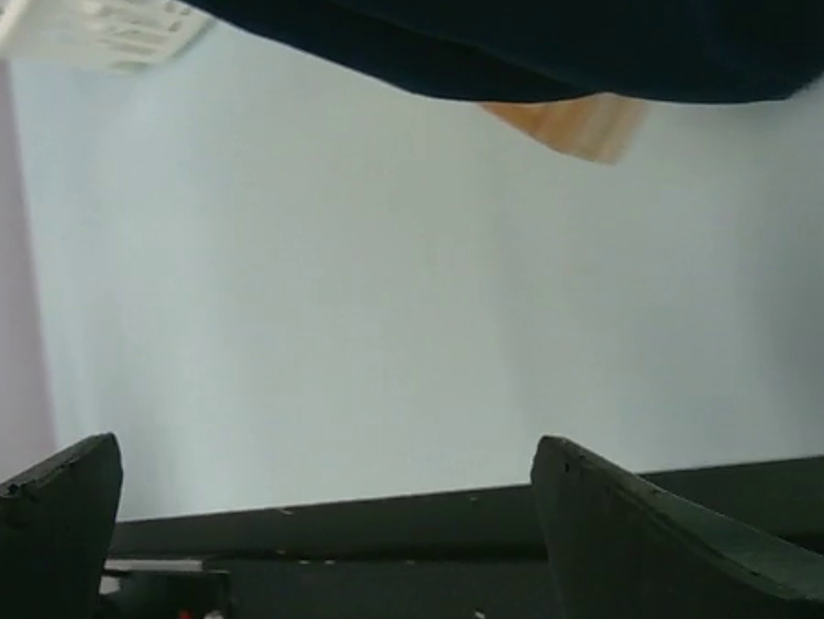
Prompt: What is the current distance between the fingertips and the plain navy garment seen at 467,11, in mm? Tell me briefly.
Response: Around 120 millimetres to the plain navy garment seen at 467,11.

